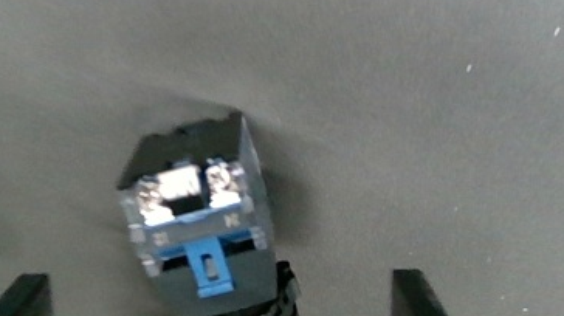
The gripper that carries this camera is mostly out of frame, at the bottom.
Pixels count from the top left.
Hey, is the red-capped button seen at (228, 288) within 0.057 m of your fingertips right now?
yes
